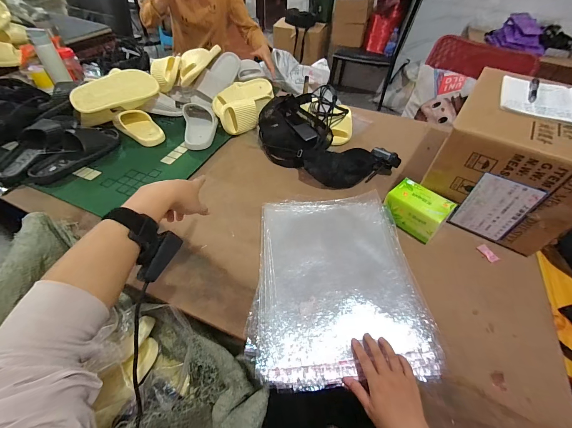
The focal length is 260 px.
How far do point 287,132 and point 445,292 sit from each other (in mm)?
606

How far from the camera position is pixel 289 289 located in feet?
1.751

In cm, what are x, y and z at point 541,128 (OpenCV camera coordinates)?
(49.6, -16.5, 50.7)

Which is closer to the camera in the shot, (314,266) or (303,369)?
(303,369)

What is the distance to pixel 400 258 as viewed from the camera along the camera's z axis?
22.59 inches

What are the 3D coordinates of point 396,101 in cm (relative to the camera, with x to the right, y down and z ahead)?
(87.0, -88.6, 205.3)

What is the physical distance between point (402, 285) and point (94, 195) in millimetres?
781

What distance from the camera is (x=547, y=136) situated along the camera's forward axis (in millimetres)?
491

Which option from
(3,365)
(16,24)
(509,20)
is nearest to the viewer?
(3,365)

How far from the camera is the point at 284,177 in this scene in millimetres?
759

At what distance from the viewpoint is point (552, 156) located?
45.6 cm

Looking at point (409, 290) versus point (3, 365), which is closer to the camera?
point (3, 365)

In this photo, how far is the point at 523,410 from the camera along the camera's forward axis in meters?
0.408

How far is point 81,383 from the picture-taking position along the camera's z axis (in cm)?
20.9

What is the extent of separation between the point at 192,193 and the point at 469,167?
553 mm

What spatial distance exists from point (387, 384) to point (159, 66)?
1.106 metres

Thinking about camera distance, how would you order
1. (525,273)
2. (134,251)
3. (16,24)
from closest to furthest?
(134,251), (525,273), (16,24)

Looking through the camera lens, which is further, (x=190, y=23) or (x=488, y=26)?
(x=488, y=26)

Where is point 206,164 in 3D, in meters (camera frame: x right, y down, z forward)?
(-0.240, -0.149, 0.790)

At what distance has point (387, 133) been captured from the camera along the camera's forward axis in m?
0.914

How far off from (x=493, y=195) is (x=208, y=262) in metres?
0.630

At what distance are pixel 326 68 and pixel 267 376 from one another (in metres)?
1.559

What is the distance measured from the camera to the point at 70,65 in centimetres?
100.9
